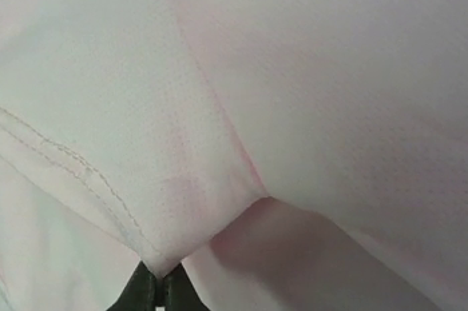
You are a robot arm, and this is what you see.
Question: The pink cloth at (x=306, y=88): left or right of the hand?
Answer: Hmm, right.

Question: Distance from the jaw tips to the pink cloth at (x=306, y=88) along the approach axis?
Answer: Roughly 0.014m ahead of the tips.

